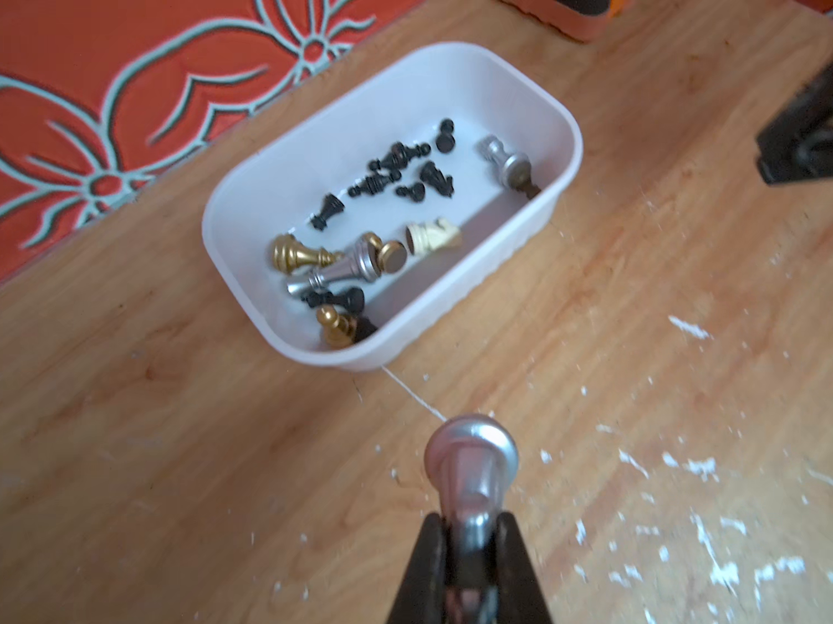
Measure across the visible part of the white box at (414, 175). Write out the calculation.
Real size ≈ 24.7 cm
Edge pixels: (250, 318), (527, 78)
Size in the image = √((527 − 250)² + (318 − 78)²) = 367 px
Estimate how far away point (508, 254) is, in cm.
28.2
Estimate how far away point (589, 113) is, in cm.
35.1
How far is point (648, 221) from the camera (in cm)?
30.7
